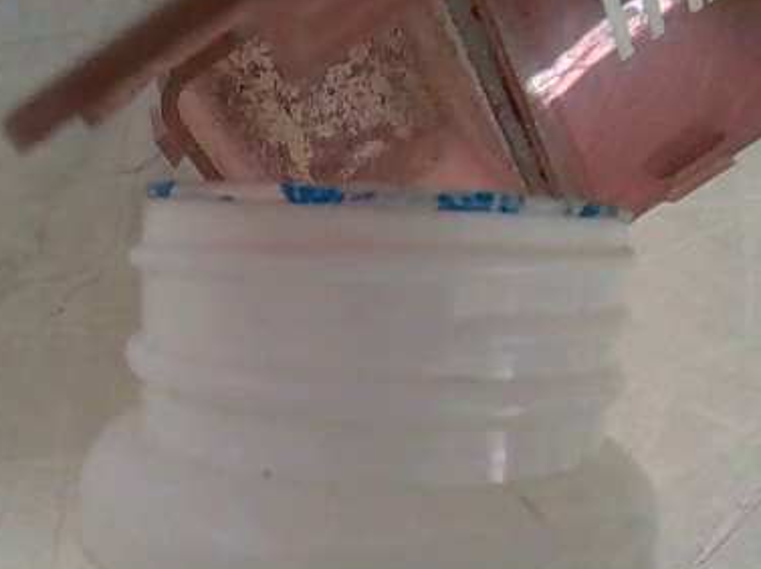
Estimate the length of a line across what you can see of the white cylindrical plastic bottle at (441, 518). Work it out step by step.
Actual size ≈ 4.8 cm
Edges: (77, 518), (655, 518)
Apparent size = 655 - 77 = 578 px
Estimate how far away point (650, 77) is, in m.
0.074
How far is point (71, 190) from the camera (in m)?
0.088
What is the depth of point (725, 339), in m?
0.130
